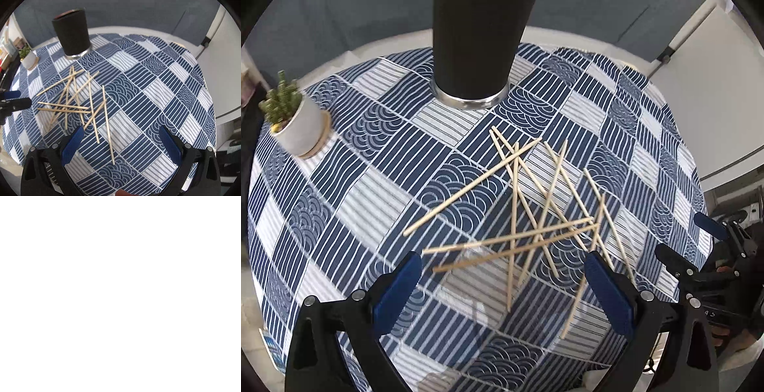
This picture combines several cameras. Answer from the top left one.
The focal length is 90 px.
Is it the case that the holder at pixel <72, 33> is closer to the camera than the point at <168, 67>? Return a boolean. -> true
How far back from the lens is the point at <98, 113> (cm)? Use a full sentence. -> The camera is separated from the point at <98, 113> by 21.2 cm.
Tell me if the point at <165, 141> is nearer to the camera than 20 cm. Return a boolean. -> true
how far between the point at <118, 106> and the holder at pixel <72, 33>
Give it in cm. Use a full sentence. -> The direct distance between the point at <118, 106> and the holder at pixel <72, 33> works out to 24.9 cm.
